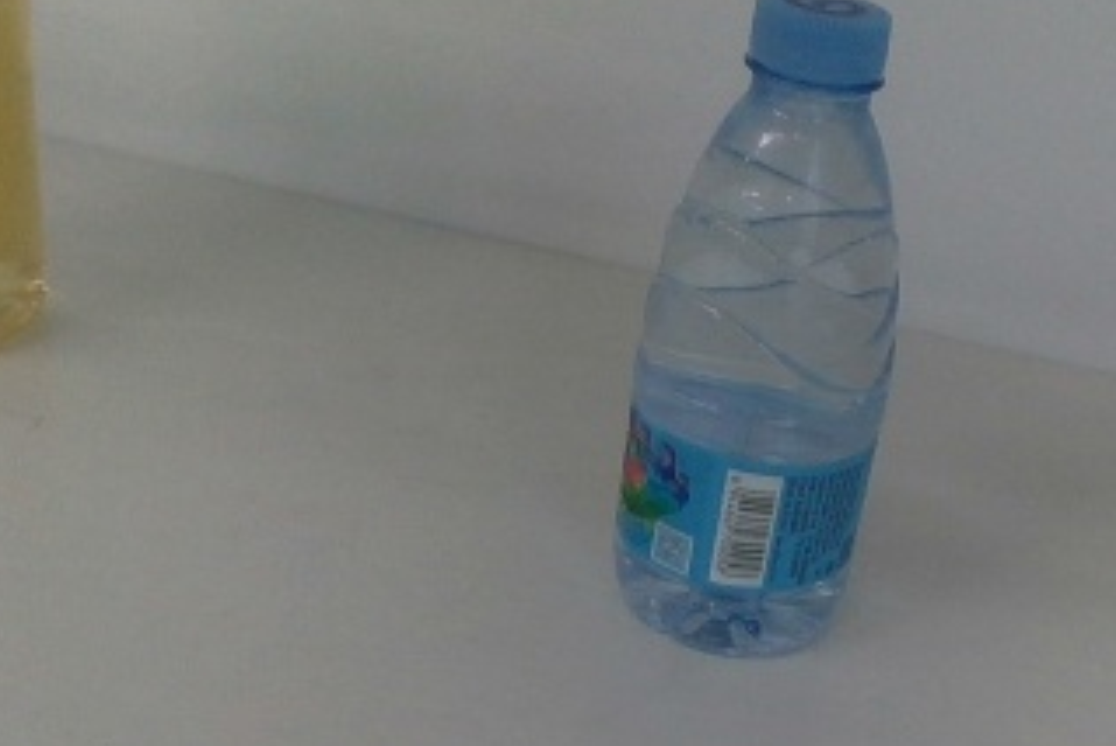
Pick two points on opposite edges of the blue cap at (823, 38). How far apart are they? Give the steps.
Real size ~ 3.0 cm
Opposite edges: (754, 27), (885, 49)
Apparent size = sqrt((885 - 754)**2 + (49 - 27)**2) = 133 px
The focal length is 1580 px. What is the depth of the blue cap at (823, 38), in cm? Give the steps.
Depth = focal length * real size / apparent size = 1580 * 3.0 / 133 = 35.6 cm
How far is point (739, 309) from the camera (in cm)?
37.7
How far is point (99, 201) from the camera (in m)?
0.615
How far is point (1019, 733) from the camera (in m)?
0.412
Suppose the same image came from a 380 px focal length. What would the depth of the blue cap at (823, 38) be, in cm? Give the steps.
Depth = focal length * real size / apparent size = 380 * 3.0 / 133 = 8.6 cm
